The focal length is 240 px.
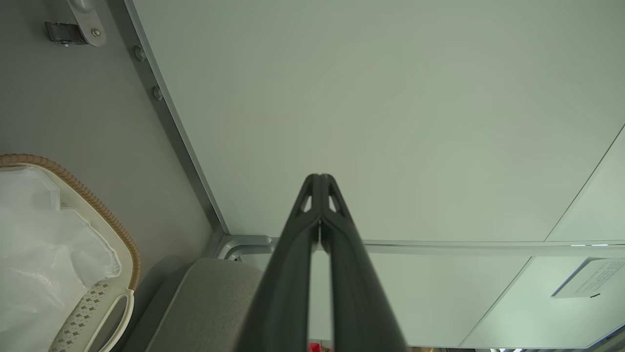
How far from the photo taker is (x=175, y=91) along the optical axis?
1.919 feet

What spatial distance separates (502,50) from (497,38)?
0.027 metres

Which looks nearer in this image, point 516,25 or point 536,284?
point 516,25

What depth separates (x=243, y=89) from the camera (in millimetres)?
570

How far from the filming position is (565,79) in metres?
0.479

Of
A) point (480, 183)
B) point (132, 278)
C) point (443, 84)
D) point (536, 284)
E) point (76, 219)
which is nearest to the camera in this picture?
point (76, 219)

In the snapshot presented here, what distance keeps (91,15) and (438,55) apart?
0.655 metres

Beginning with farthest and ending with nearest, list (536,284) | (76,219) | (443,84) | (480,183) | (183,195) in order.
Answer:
1. (536,284)
2. (183,195)
3. (480,183)
4. (443,84)
5. (76,219)

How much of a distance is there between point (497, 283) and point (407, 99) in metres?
0.899

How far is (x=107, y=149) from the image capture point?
509mm

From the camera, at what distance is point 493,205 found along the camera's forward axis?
703 mm

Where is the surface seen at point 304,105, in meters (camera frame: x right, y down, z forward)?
(-0.022, -0.146, 0.581)

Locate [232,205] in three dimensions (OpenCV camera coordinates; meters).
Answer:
(-0.275, 0.132, 0.801)

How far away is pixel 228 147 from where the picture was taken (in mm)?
669

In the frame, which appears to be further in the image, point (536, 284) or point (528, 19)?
point (536, 284)

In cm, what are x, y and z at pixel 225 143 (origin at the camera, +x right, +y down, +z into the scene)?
(-24.4, -6.4, 66.2)

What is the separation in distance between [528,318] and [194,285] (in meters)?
1.517

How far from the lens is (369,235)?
0.838m

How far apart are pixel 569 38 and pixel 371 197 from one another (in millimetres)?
557

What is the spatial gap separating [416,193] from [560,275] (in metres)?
0.772

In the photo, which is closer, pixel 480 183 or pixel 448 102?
pixel 448 102

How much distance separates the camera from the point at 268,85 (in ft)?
1.837

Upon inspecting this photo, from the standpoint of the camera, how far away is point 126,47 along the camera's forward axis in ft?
1.819
